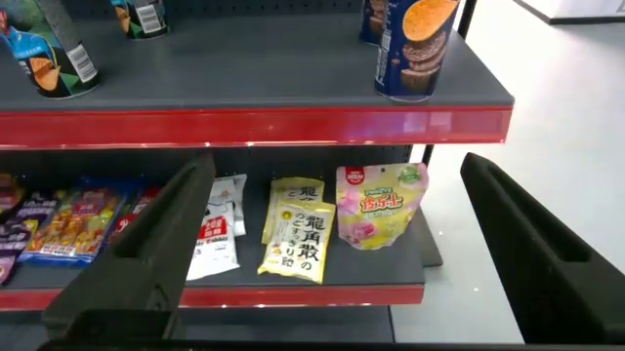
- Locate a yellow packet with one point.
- (x=297, y=234)
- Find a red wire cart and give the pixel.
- not visible
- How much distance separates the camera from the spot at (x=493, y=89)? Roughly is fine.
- roughly 345 mm
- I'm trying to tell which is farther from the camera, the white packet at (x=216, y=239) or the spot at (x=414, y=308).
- the spot at (x=414, y=308)
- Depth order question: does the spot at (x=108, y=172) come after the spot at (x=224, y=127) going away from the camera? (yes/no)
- yes
